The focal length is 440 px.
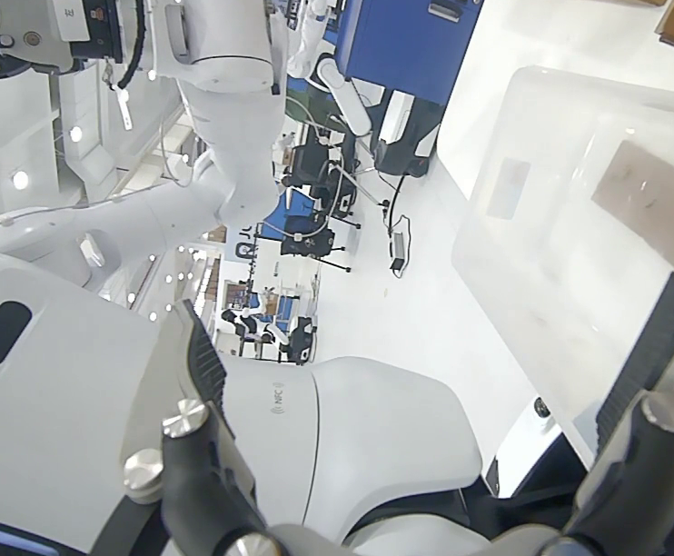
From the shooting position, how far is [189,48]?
41.0cm

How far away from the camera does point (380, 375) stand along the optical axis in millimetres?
512

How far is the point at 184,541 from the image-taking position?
7.1cm

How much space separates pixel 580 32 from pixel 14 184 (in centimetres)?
533.0

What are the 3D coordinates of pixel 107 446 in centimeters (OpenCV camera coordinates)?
(-17.1, 12.7, 35.2)

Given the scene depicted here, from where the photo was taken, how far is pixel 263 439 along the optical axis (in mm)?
428

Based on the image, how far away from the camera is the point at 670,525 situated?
56 millimetres

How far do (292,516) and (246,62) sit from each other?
422 mm

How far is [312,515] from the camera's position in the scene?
1.353 ft

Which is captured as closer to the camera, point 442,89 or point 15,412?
point 15,412

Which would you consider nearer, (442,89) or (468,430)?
(468,430)

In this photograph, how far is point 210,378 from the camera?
105 millimetres

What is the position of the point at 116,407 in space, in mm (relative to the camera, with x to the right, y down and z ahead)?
(-172, 103, 372)

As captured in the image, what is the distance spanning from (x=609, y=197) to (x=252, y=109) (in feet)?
1.198

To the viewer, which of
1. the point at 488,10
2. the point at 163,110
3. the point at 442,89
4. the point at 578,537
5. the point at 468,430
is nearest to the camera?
the point at 578,537

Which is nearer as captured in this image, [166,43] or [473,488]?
[166,43]

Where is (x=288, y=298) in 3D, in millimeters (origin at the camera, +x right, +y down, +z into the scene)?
(-412, 185, 4474)

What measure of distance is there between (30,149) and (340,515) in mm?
5355

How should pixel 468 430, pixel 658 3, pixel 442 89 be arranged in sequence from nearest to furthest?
pixel 658 3, pixel 468 430, pixel 442 89

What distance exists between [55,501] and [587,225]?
1.563 ft

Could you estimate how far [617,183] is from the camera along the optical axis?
33.9cm

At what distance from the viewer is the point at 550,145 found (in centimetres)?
38.3

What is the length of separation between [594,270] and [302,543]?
14.70 inches
